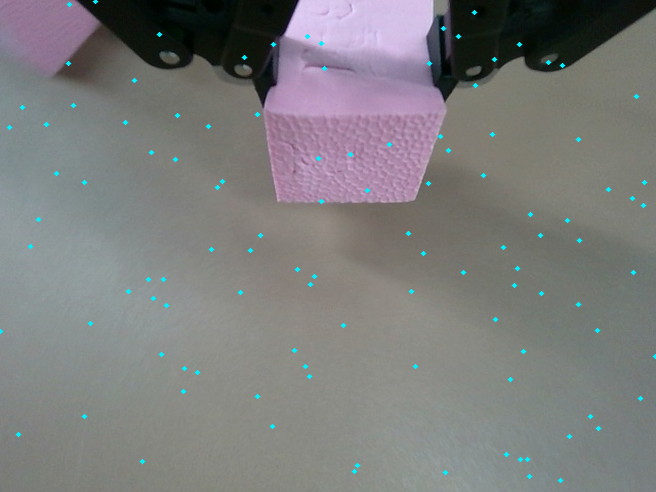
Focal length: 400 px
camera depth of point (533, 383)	21 cm
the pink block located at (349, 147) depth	14 cm
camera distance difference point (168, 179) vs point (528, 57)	13 cm
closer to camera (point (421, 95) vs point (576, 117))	point (421, 95)
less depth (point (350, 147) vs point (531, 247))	point (350, 147)
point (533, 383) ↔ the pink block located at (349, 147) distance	17 cm
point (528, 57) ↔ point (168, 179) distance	20 cm
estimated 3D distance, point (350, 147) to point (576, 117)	20 cm
